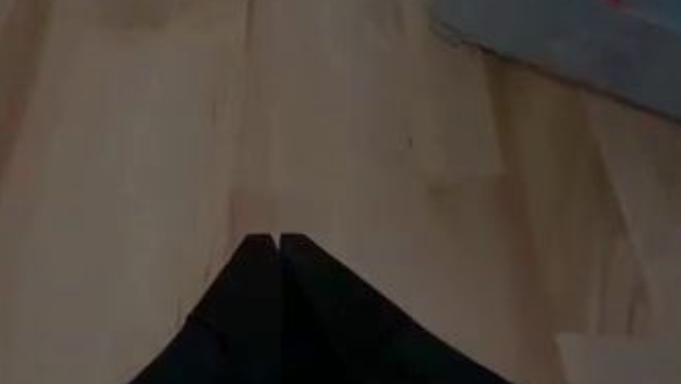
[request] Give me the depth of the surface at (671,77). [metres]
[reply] Roughly 0.369 m
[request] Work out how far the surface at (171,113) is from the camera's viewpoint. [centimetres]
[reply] Roughly 33.4 cm
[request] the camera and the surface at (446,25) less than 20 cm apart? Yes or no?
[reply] No
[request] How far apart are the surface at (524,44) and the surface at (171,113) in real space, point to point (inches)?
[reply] Roughly 7.7 in
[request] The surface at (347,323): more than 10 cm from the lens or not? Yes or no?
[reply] No
